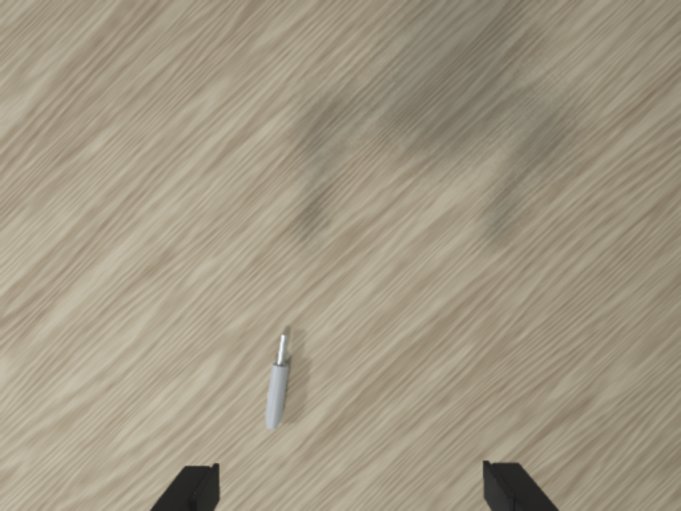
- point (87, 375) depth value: 26.8 cm
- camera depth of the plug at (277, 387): 25.4 cm
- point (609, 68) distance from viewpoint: 25.4 cm
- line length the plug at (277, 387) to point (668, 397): 22.5 cm
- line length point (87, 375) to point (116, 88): 17.4 cm
